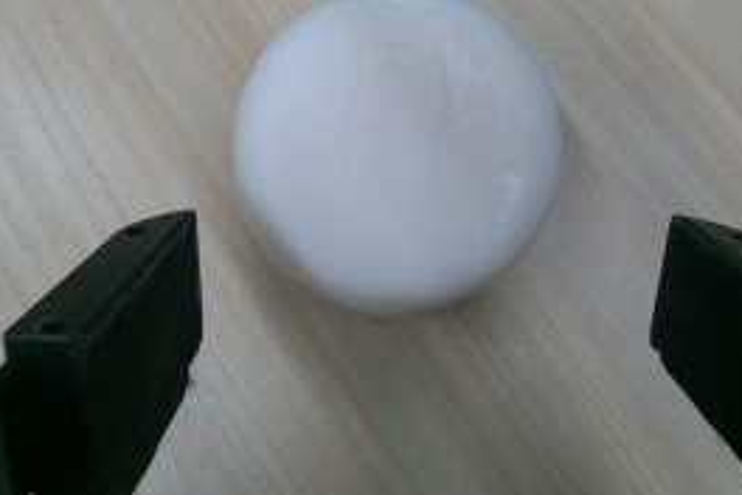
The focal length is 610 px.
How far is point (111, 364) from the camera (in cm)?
6.7
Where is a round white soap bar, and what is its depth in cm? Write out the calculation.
Position in the image: (400, 144)
Edges: (298, 20), (502, 271)
Apparent size = sqrt((502 - 298)^2 + (271 - 20)^2) = 323 px
Real size: about 6.2 cm
Distance from the camera = focal length * real size / apparent size = 610 * 6.2 / 323 = 11.7 cm
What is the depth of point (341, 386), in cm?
14.4
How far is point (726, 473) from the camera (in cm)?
14.5
